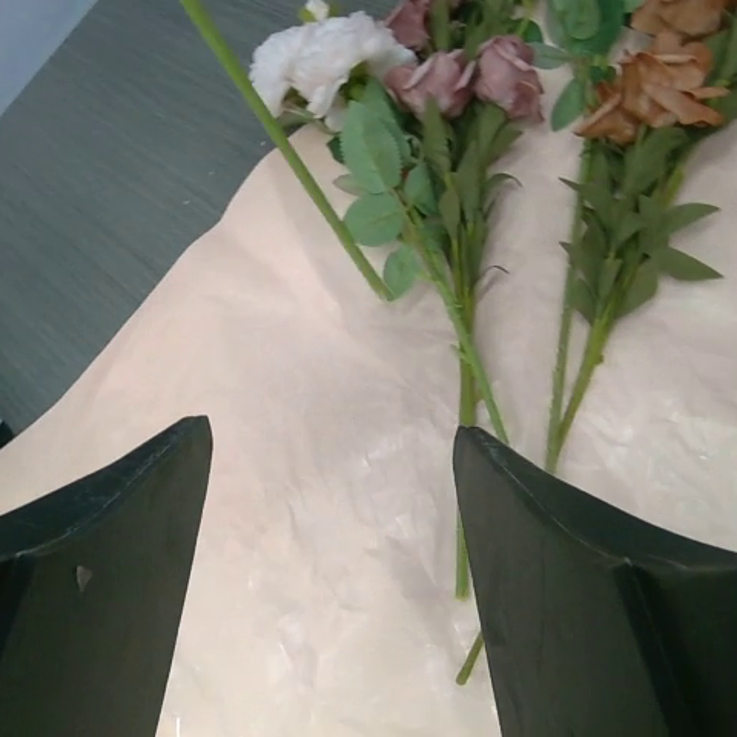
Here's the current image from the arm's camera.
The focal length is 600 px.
(1) How far should I advance the hand so its fingertips are level with the paper located at x=326, y=628?
Solution: 17 millimeters
(2) How much lateral travel brings the tool tip in line with the paper located at x=326, y=628?
Solution: 5 millimeters to the left
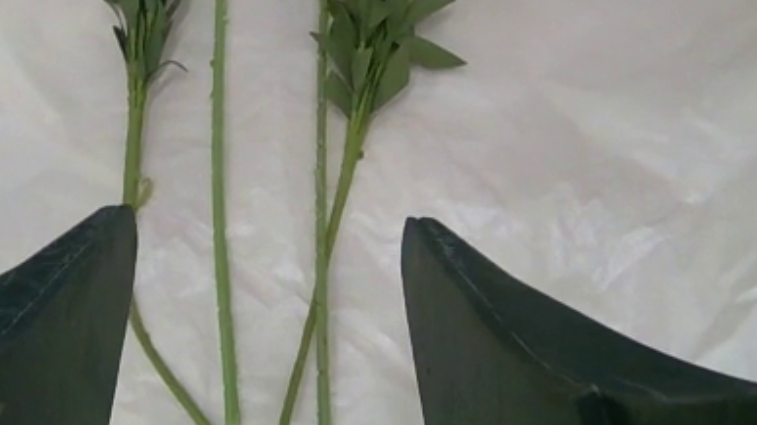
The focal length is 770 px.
(3) How far should I advance the hand so its fingertips are level with the paper located at x=664, y=134?
Solution: 151 millimeters
(4) How much lateral travel brings the tool tip in line with the stem located at x=139, y=94?
Solution: 69 millimeters to the left
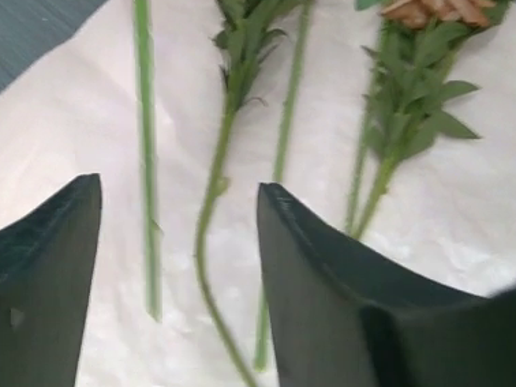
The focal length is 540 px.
(5) How far should I advance the hand so its fingertips are level with the stem located at x=216, y=176?
Solution: 133 millimeters
(6) How much lateral travel brings the tool tip in line with the stem located at x=216, y=176?
Solution: 23 millimeters to the right
